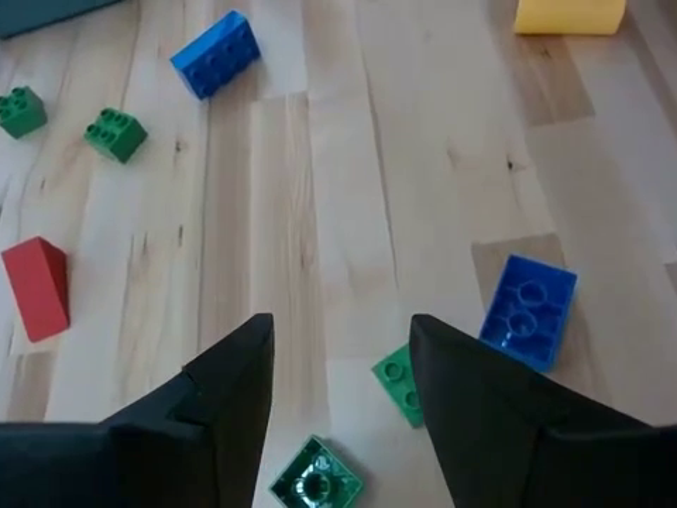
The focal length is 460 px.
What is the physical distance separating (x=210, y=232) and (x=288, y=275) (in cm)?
6.6

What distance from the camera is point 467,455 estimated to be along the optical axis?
0.080 m

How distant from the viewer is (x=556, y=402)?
6.8cm

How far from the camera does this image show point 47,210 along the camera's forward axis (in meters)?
0.337

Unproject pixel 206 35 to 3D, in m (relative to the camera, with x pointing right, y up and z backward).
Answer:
(-0.100, 0.165, -0.340)

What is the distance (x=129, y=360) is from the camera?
271mm

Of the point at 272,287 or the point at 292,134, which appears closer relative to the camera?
the point at 272,287

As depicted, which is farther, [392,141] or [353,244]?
[392,141]

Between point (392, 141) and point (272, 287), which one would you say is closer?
point (272, 287)

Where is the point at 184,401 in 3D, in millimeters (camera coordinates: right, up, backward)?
(-22, -21, -63)

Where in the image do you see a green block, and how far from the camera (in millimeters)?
[313,481], 207 millimeters

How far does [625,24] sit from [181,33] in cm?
34.5

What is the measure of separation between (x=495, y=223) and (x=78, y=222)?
290mm

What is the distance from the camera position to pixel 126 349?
0.902 feet

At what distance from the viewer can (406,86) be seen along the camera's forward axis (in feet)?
1.072

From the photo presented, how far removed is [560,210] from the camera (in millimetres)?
268

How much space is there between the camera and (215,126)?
343mm

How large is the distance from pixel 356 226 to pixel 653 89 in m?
0.199
